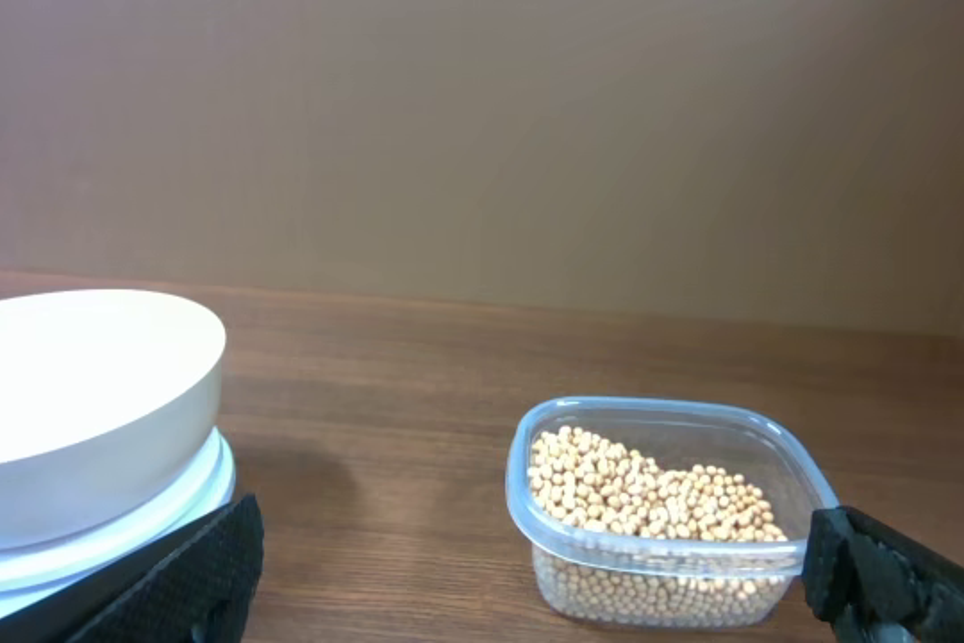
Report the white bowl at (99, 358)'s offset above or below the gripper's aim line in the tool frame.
9.4 centimeters down
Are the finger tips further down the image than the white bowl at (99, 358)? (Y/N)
Y
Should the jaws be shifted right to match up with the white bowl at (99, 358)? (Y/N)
N
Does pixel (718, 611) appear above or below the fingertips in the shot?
below
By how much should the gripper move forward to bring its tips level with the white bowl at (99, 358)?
23.4 centimeters
